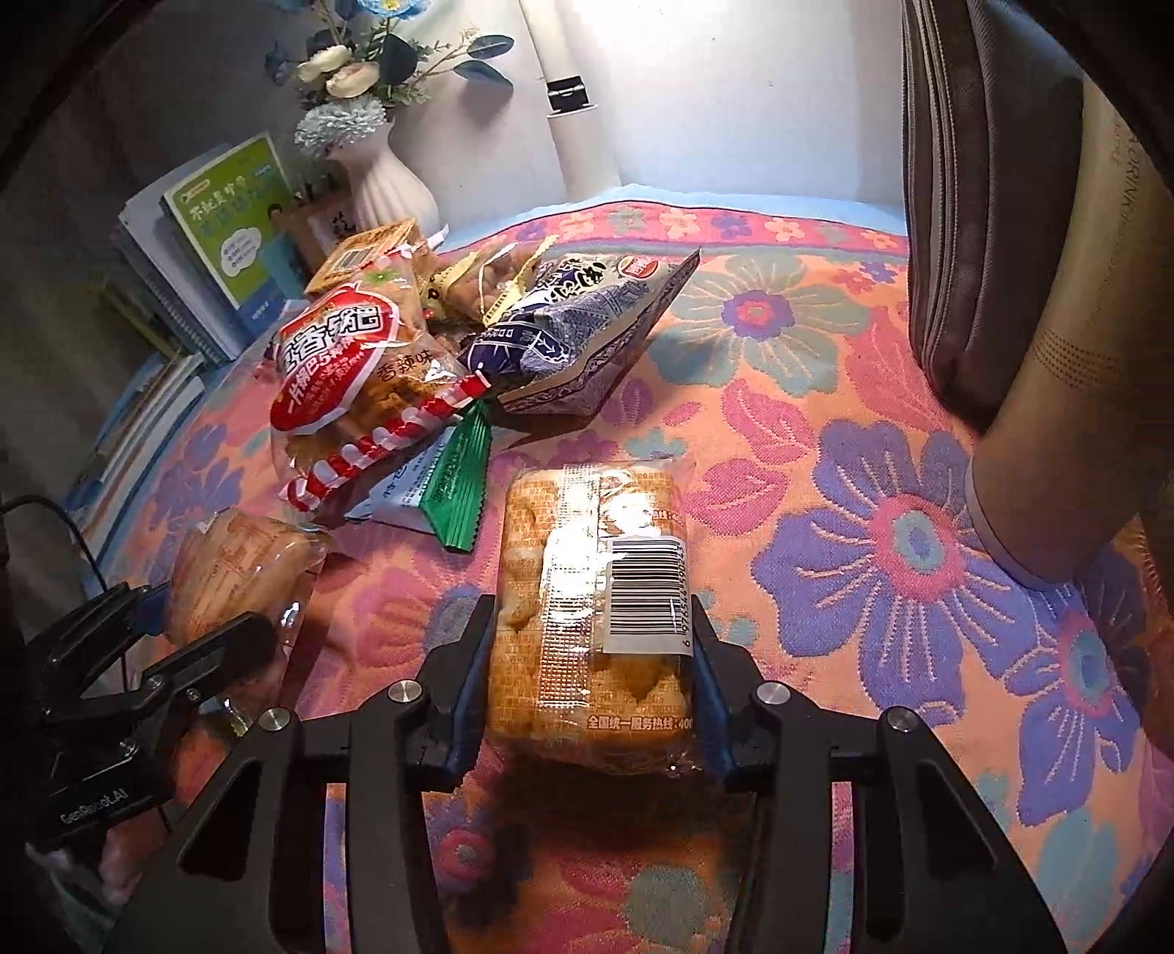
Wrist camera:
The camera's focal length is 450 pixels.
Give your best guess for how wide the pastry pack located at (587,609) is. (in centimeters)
About 4.2 centimeters.
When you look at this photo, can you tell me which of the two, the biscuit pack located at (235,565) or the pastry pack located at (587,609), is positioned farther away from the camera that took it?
The biscuit pack.
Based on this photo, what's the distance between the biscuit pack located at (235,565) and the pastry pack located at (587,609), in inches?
About 4.8 inches.
